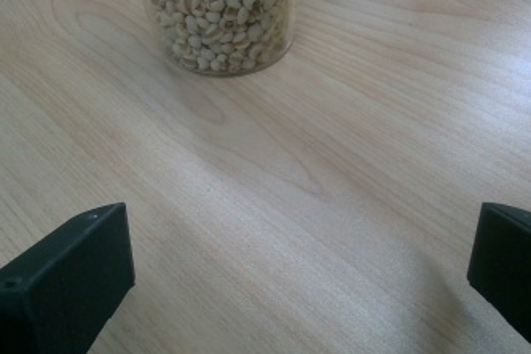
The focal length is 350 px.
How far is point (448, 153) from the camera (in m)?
0.144
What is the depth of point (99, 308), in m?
0.075
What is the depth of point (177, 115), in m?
0.155
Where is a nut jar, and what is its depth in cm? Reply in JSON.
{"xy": [220, 31], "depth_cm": 14.8}
